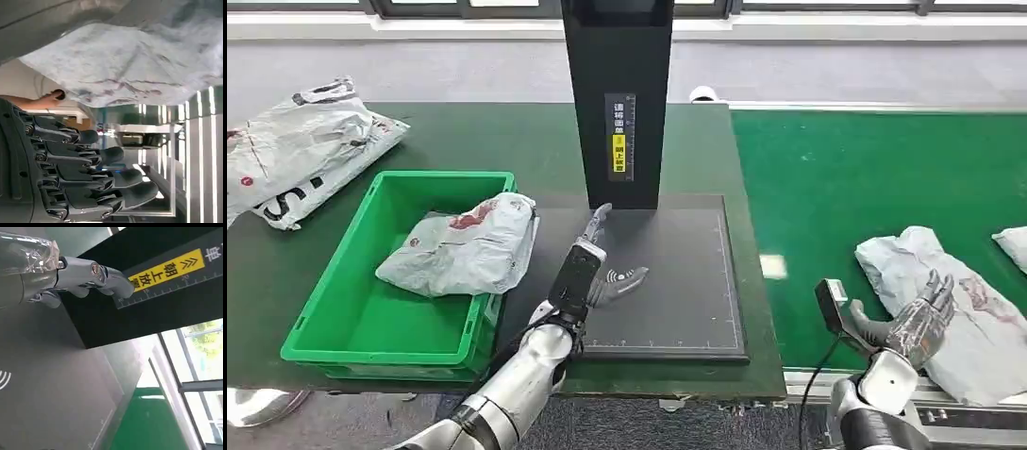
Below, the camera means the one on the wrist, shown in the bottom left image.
If I'm looking through this camera, how far away is the black post seen at column 181, row 288 in centimeters? 25.1
Report the point-to-point distance between the black post seen at column 181, row 288 and the surface at column 47, row 420. In centimeters, please. 23.6
Please tell me the depth of the surface at column 78, row 359 as seen from the camera. In centimeters, please. 33.3
How far off is the surface at column 66, row 390 from whoever took this picture in centimeters? 29.2
